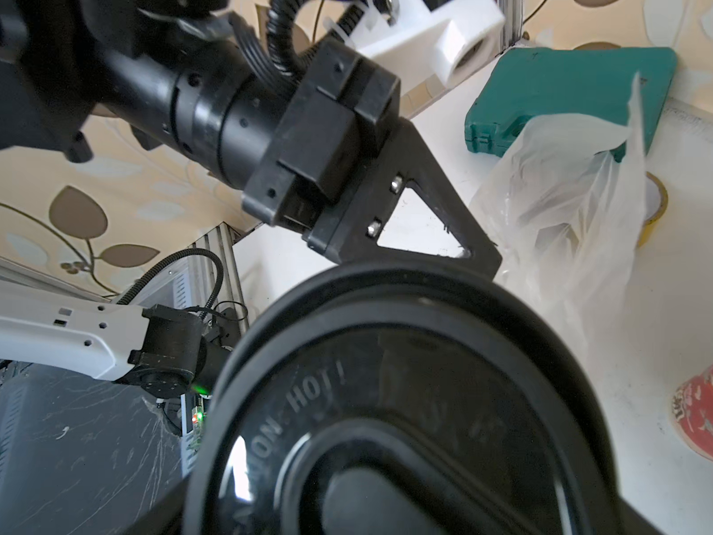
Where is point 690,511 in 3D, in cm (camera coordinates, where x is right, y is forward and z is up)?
(27.8, 22.2, -19.0)

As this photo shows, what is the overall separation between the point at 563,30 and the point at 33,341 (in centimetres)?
83.9

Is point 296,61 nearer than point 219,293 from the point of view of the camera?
Yes

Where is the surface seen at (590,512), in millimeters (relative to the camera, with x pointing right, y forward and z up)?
(40, 47, -39)

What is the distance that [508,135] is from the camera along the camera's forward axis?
1.401ft

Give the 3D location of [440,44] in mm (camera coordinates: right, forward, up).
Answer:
(42, 143, 103)

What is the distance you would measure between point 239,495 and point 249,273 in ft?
1.742

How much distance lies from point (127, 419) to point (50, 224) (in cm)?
33.6

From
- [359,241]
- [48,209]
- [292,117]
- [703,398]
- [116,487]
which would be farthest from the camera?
[48,209]

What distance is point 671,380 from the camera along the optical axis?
0.261 m

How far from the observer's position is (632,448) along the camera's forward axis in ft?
0.831

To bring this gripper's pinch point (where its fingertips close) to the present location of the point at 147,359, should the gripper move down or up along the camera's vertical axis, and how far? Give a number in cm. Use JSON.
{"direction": "down", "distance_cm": 4.1}

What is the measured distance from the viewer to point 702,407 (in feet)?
0.652

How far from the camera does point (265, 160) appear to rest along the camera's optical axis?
0.114m

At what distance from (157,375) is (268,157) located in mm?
349

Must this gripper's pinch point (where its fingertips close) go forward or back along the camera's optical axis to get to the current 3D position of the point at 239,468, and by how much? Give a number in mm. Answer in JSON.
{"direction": "back", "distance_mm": 28}

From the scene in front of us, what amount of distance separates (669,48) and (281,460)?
621mm

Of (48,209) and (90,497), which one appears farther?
(48,209)

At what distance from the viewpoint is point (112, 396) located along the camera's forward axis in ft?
1.782

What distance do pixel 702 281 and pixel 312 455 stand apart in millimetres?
438

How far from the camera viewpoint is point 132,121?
15.1 centimetres

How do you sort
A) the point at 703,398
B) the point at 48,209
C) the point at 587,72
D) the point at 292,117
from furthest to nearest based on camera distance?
the point at 48,209
the point at 587,72
the point at 703,398
the point at 292,117

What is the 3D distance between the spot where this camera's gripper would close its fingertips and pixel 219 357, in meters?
0.406

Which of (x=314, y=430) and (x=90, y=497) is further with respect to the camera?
(x=90, y=497)

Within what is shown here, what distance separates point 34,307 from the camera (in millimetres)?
294

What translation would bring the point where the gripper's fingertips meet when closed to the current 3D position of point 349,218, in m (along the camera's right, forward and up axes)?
(-0.014, 0.040, 0.070)

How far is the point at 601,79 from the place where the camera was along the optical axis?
1.252ft
